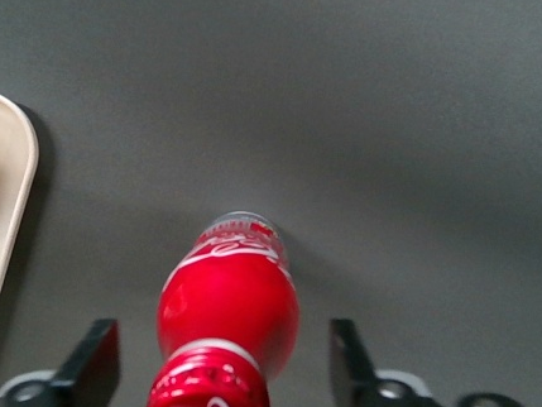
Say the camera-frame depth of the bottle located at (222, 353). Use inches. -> 4.5 inches
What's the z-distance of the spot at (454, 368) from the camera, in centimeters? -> 29.7 centimeters
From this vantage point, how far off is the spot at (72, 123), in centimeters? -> 27.5 centimeters
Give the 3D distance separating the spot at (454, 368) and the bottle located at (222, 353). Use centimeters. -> 22.7 centimeters
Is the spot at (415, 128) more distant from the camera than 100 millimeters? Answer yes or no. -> Yes
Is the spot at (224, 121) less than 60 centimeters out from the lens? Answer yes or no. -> Yes
